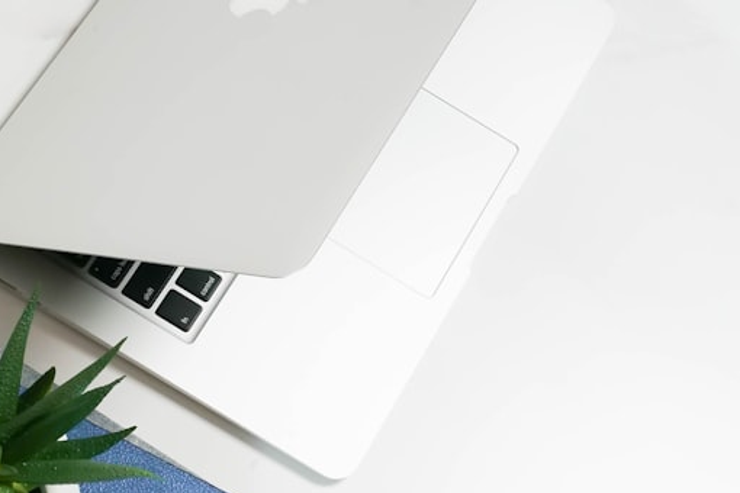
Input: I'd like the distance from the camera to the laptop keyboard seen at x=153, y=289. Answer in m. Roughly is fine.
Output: About 0.89 m.
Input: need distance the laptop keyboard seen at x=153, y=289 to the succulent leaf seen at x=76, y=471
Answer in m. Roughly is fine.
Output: About 0.27 m.
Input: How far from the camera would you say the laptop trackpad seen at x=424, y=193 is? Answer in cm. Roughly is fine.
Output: About 97 cm.
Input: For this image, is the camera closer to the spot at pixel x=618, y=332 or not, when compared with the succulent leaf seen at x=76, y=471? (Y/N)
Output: N.
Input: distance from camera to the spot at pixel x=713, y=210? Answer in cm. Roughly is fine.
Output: About 105 cm.
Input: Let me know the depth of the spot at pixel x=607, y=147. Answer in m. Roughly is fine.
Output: About 1.05 m.
